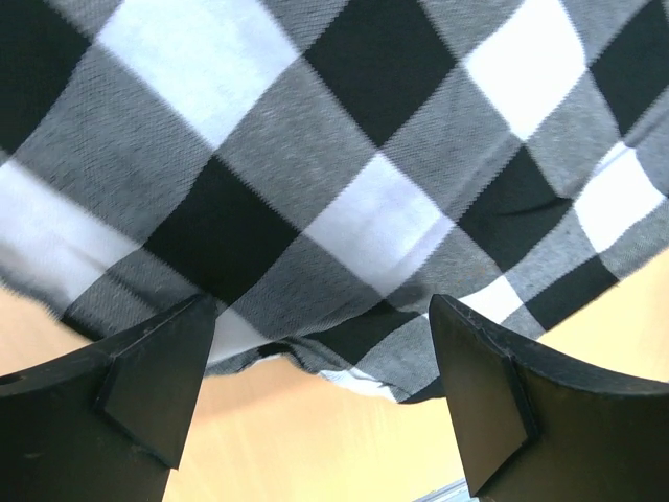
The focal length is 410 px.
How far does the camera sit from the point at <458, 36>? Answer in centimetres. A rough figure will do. 13 cm
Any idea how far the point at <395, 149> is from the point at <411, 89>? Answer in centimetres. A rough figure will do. 2 cm
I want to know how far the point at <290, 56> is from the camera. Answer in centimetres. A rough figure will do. 12 cm
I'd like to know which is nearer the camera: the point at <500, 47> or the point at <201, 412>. The point at <500, 47>
